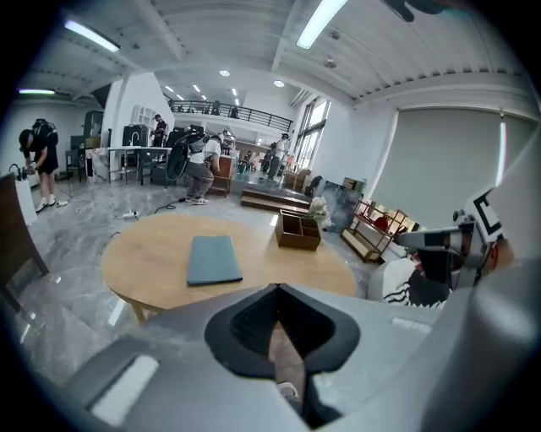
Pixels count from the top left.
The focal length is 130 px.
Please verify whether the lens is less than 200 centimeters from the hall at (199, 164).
Yes

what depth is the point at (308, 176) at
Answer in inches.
140.0

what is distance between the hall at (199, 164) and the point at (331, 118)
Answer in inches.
140.8

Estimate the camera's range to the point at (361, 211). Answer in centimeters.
193.4

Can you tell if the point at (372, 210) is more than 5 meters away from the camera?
No

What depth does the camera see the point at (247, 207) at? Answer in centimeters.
211.7

